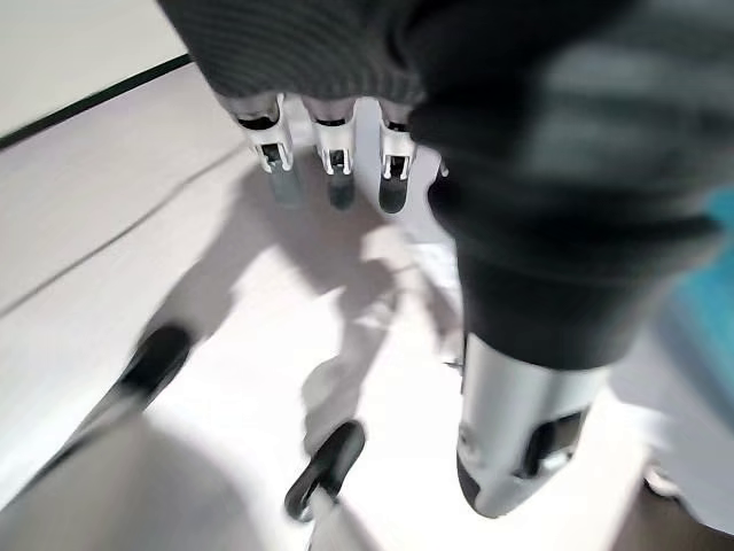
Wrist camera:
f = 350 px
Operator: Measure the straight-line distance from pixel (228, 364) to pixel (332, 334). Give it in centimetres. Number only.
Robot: 21
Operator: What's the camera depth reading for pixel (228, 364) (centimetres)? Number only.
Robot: 65
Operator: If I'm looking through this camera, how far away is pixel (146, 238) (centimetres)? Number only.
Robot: 61
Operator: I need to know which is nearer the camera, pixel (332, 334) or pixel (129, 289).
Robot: pixel (129, 289)
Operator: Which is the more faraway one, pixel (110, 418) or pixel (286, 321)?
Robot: pixel (286, 321)
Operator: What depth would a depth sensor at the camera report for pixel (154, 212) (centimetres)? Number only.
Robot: 62
